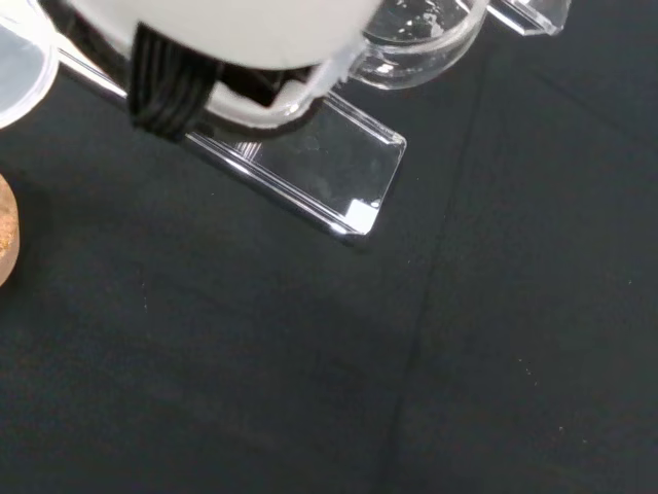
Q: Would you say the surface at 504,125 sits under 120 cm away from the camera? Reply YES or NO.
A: YES
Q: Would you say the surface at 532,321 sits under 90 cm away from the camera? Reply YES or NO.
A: YES
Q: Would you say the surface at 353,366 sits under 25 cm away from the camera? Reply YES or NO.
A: NO
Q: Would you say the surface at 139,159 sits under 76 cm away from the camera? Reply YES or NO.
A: YES
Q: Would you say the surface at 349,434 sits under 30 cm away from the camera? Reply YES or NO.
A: NO
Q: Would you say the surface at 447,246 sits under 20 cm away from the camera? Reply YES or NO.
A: NO
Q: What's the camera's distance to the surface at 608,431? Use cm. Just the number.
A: 42.9
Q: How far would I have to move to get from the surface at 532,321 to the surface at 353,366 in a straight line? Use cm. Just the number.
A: 14.7
